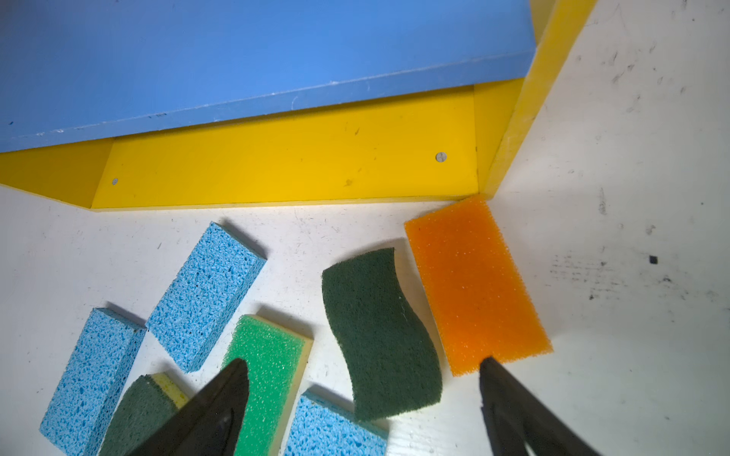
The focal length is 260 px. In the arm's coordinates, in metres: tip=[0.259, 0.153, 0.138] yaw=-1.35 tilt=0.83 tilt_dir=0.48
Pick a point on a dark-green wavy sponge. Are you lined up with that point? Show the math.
Dark-green wavy sponge: at (380, 336)
Where the gripper would land if lowered vertically: (398, 342)
Error right in the image ~ -0.013 m
Error up in the image ~ 0.004 m
Image right, in the arm's axes = (cos(yaw), sin(yaw)) = (cos(-1.35), sin(-1.35)) = (0.219, -0.976)
Image up, in the arm's axes = (-sin(yaw), cos(yaw)) = (0.976, 0.219)
Move = error right * image right + error up * image up = -0.013 * (0.219, -0.976) + 0.004 * (0.976, 0.219) = (0.001, 0.014) m
Target = tip + move = (0.259, 0.153) + (0.001, 0.014) = (0.260, 0.167) m
Length of the move = sqrt(0.001**2 + 0.014**2) = 0.014 m
Lined up (within 0.02 m)? 0.014 < 0.02, so yes
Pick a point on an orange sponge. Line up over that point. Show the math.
Orange sponge: at (478, 284)
Where the gripper would land if lowered vertically: (398, 342)
Error right in the image ~ 0.062 m
Error up in the image ~ 0.037 m
Image right, in the arm's axes = (cos(yaw), sin(yaw)) = (cos(-1.35), sin(-1.35)) = (0.219, -0.976)
Image up, in the arm's axes = (-sin(yaw), cos(yaw)) = (0.976, 0.219)
Move = error right * image right + error up * image up = 0.062 * (0.219, -0.976) + 0.037 * (0.976, 0.219) = (0.050, -0.052) m
Target = tip + move = (0.259, 0.153) + (0.050, -0.052) = (0.309, 0.101) m
Length of the move = sqrt(0.050**2 + (-0.052)**2) = 0.072 m
Lined up to begin with (within 0.02 m)? 0.072 >= 0.02, so no
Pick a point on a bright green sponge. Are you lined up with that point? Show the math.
Bright green sponge: at (268, 367)
Where the gripper would land if lowered vertically: (398, 342)
Error right in the image ~ -0.111 m
Error up in the image ~ -0.020 m
Image right, in the arm's axes = (cos(yaw), sin(yaw)) = (cos(-1.35), sin(-1.35)) = (0.219, -0.976)
Image up, in the arm's axes = (-sin(yaw), cos(yaw)) = (0.976, 0.219)
Move = error right * image right + error up * image up = -0.111 * (0.219, -0.976) + (-0.020) * (0.976, 0.219) = (-0.044, 0.104) m
Target = tip + move = (0.259, 0.153) + (-0.044, 0.104) = (0.215, 0.257) m
Length of the move = sqrt((-0.044)**2 + 0.104**2) = 0.113 m
Lined up (within 0.02 m)? 0.113 >= 0.02, so no
